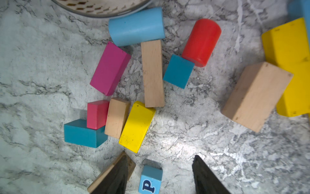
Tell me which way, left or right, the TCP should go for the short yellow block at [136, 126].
left
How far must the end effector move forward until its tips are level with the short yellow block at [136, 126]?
Looks like 0.049 metres.
